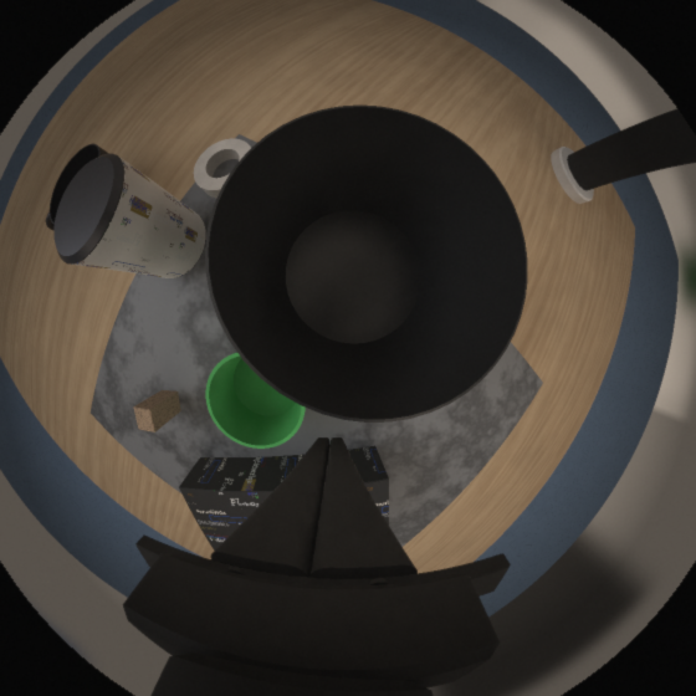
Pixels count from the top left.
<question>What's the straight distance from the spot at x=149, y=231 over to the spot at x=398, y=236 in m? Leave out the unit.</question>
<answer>0.186</answer>
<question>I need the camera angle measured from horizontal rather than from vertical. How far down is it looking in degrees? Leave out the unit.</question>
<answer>79</answer>
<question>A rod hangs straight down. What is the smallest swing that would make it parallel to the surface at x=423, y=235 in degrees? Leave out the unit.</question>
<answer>15</answer>
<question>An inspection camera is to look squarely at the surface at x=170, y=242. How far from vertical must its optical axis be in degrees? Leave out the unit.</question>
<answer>90</answer>
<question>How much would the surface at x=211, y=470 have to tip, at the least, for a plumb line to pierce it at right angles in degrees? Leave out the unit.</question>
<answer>90</answer>
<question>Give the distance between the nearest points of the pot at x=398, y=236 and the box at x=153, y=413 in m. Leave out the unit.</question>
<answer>0.126</answer>
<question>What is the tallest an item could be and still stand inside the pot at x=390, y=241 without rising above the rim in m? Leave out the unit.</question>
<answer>0.105</answer>
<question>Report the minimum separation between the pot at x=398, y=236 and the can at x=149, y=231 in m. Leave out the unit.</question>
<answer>0.058</answer>
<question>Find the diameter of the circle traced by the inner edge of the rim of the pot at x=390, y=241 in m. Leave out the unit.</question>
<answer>0.150</answer>
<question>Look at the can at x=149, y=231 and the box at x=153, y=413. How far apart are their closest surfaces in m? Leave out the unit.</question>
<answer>0.106</answer>
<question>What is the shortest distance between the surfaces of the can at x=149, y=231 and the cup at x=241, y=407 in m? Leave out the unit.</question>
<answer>0.086</answer>
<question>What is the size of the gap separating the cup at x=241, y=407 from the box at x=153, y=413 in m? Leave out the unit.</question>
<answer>0.059</answer>
